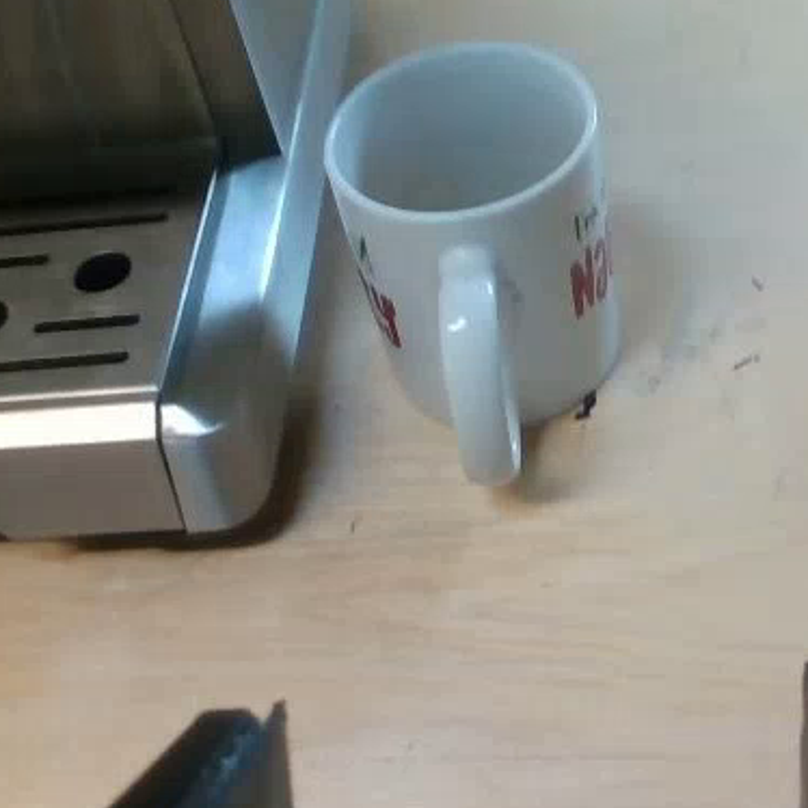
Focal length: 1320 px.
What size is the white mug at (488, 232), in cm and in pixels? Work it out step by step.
Real span ~ 12.1 cm
Edges: (436, 51), (544, 422)
Span in pixels = sqrt((544 - 436)**2 + (422 - 51)**2) = 386 px
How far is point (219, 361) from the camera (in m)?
0.397
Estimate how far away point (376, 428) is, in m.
0.444
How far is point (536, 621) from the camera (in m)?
0.388
